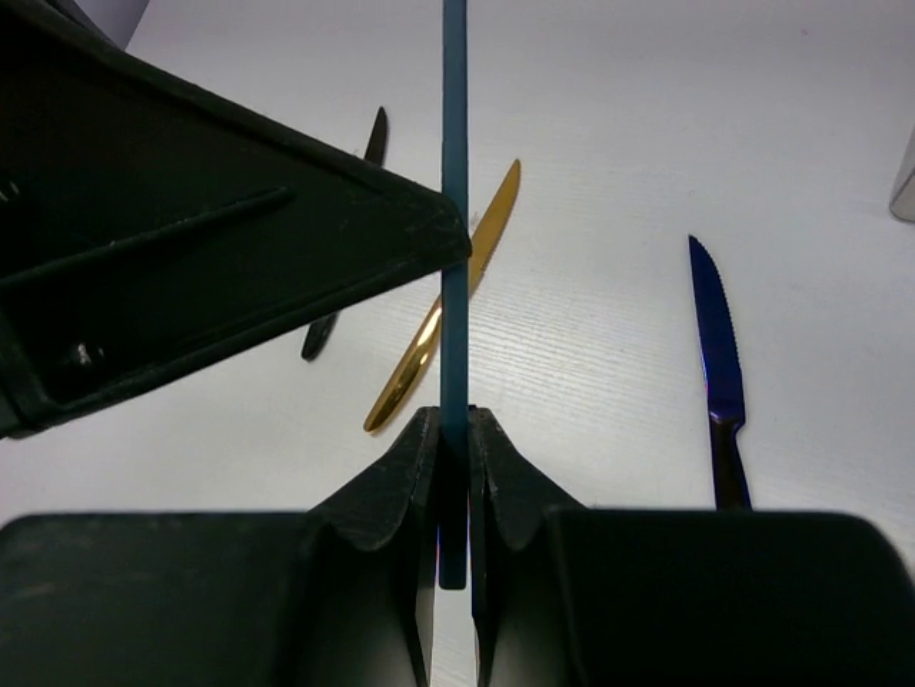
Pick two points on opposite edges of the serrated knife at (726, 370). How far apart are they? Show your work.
Real size ~ 1.9 cm
Edge pixels: (706, 373), (741, 369)
Apparent size = sqrt((741 - 706)**2 + (373 - 369)**2) = 35 px
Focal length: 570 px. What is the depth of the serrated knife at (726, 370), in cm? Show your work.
Depth = focal length * real size / apparent size = 570 * 1.9 / 35 = 30.9 cm
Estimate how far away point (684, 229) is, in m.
0.347
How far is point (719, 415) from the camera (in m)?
0.307
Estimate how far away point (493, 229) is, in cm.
39.2
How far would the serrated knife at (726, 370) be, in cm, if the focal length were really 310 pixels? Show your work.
Depth = focal length * real size / apparent size = 310 * 1.9 / 35 = 16.8 cm
